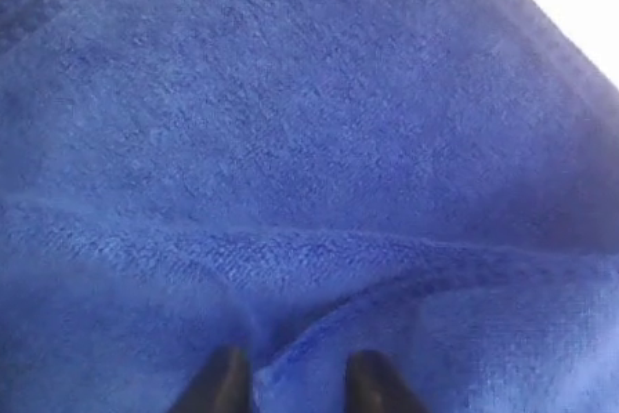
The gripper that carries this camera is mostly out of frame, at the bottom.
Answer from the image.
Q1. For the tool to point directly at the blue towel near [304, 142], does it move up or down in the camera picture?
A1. Up.

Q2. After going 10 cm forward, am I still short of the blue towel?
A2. Nope.

